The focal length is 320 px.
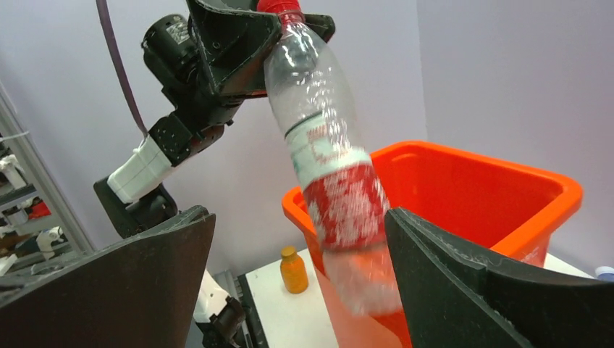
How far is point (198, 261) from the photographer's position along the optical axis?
0.129m

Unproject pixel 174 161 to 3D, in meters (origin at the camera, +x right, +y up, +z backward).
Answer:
(-0.155, 0.015, -0.375)

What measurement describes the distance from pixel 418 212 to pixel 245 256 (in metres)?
0.552

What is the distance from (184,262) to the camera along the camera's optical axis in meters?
0.113

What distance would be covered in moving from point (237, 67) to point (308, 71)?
0.063 meters

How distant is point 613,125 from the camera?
0.563 meters

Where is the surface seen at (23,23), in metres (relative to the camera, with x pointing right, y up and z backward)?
(-0.545, 0.290, -0.602)

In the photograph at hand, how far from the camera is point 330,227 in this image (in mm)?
191

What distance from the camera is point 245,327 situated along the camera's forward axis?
745 millimetres

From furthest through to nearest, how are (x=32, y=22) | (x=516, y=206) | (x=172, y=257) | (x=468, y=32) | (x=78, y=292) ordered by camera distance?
(x=468, y=32)
(x=32, y=22)
(x=516, y=206)
(x=172, y=257)
(x=78, y=292)

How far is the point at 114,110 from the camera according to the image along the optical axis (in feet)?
2.306

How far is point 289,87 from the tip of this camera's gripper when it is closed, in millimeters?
92

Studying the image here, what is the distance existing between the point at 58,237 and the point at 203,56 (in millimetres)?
1314

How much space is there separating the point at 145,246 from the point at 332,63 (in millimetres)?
166

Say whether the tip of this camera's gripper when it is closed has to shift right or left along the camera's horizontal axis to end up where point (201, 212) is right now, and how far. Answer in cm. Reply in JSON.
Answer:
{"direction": "left", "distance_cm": 4.1}

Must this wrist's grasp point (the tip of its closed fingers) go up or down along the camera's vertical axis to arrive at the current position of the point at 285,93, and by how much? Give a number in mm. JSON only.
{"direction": "up", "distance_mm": 71}

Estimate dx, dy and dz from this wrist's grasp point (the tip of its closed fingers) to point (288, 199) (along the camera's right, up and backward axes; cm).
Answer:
(-2.2, -2.2, -33.8)

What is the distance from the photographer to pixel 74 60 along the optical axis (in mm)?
646

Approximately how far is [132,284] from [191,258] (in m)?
0.042

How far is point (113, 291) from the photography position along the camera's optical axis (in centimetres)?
7.1

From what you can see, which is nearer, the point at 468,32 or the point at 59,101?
the point at 59,101

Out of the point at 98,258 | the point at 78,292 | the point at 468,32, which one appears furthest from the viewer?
the point at 468,32

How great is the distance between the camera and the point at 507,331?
0.063 meters

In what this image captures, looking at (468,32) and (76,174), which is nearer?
(76,174)

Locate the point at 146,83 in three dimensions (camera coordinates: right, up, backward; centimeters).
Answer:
(-36.0, 20.6, -71.1)

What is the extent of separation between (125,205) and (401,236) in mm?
417

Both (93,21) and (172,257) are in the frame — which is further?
(93,21)
